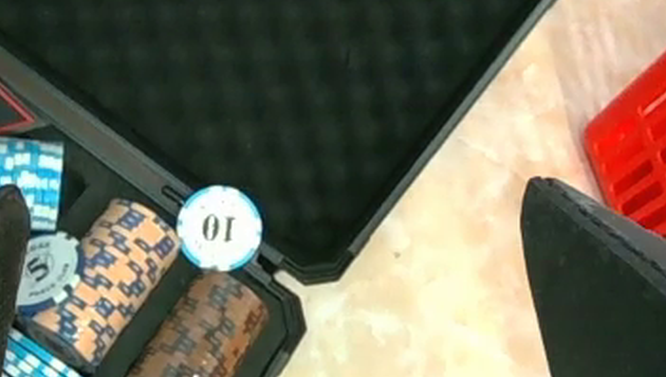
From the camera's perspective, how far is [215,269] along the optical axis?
377 mm

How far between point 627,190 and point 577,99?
0.083m

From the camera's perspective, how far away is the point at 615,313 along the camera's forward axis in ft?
0.369

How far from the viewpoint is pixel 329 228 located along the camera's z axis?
40.3cm

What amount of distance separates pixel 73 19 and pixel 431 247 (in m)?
0.244

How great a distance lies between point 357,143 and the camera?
1.320 feet

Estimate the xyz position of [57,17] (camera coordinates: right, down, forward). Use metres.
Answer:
(-0.136, -0.084, 0.389)

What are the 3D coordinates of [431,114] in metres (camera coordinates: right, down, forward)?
(0.046, -0.036, 0.395)

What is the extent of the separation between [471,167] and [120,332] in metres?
0.260

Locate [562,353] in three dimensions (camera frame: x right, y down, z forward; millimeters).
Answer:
(35, 25, 133)

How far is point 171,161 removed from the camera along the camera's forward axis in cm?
39.4

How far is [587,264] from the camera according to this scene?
0.123 metres

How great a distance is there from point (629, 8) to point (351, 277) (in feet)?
1.127

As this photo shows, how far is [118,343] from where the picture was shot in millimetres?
356

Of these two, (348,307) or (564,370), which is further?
(348,307)

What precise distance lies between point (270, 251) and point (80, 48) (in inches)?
5.33

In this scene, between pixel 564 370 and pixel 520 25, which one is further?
pixel 520 25

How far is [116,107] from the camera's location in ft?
1.292

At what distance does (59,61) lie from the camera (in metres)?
0.390

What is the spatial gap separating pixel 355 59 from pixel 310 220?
8.2 centimetres

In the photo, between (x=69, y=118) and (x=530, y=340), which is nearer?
(x=69, y=118)

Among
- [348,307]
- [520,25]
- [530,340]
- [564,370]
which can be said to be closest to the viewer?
[564,370]

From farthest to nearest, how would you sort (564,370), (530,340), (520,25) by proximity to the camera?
(530,340)
(520,25)
(564,370)
